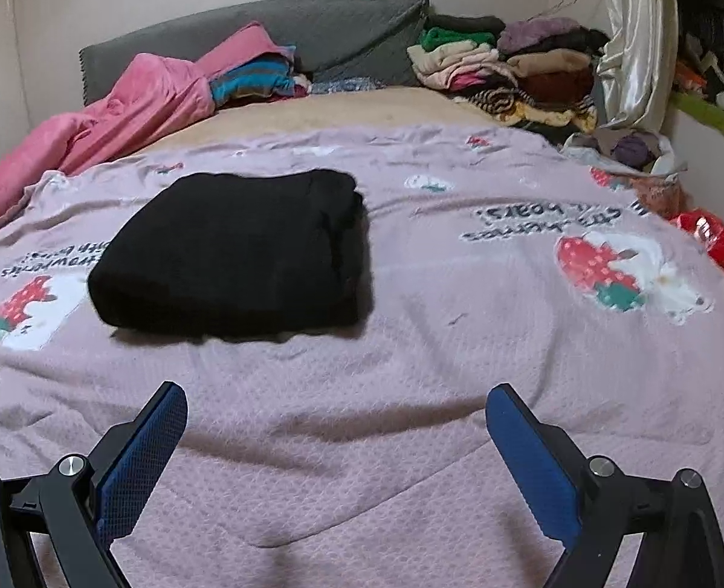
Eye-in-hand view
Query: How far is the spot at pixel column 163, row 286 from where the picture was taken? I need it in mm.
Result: approximately 214 mm
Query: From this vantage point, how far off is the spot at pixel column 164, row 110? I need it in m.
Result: approximately 1.082 m
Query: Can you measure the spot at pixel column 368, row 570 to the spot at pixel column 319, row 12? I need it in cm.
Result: approximately 229.0 cm
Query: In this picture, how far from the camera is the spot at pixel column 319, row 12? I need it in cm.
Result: approximately 163.9 cm
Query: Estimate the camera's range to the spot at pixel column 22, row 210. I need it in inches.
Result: approximately 22.3 in
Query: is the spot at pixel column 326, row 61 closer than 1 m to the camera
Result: no
